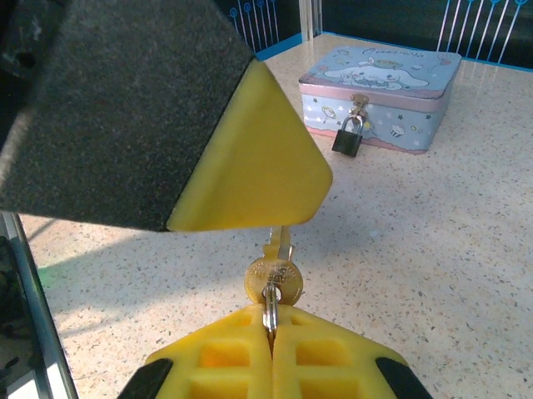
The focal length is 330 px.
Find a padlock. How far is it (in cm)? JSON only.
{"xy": [346, 143], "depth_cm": 40.4}
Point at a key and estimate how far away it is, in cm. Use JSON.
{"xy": [275, 269], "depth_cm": 9.9}
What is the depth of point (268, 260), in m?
0.102
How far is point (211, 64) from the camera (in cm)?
5.3
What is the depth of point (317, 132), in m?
0.460
